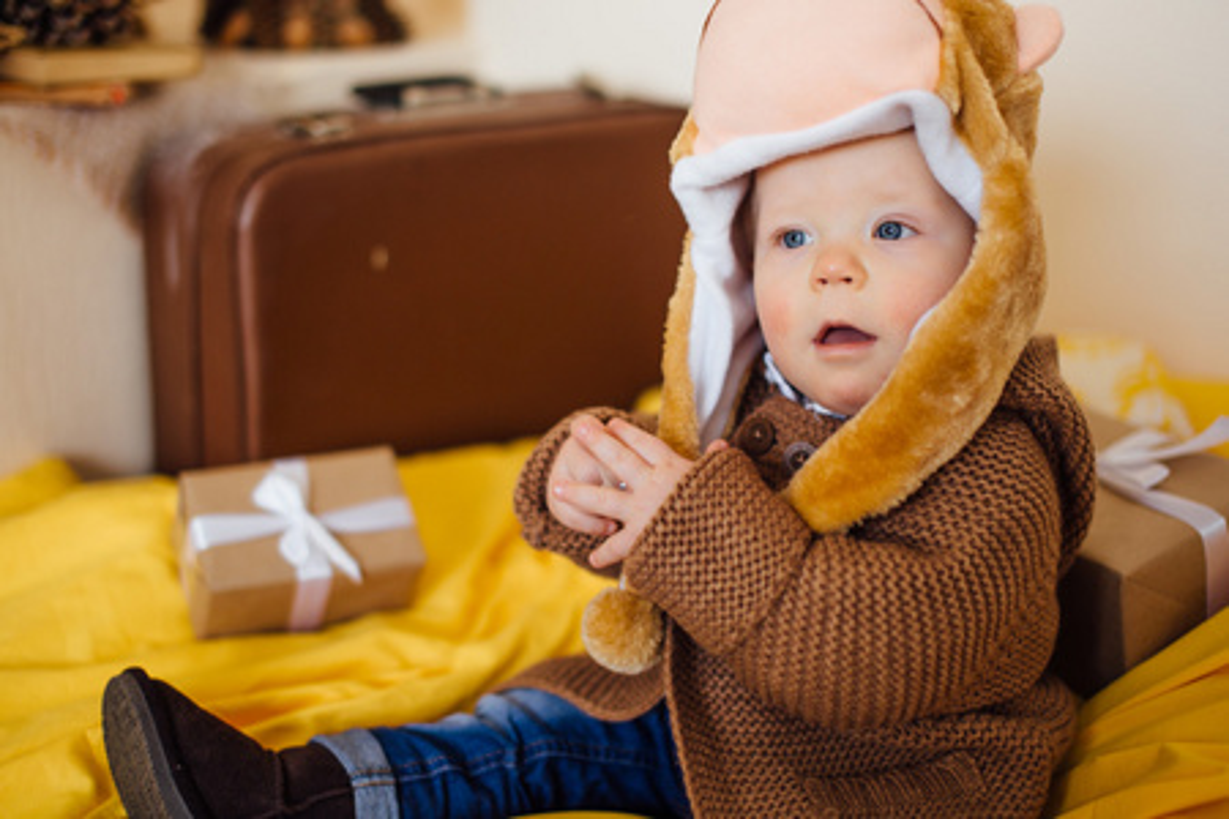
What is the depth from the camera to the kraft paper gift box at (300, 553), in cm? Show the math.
Edges: (178, 550), (424, 550)
Real size across the view ≈ 24.0 cm
Apparent size = 424 - 178 = 246 px
Focal length ≈ 1170 px
Distance from the camera = focal length · real size / apparent size = 1170 · 24.0 / 246 = 114.1 cm
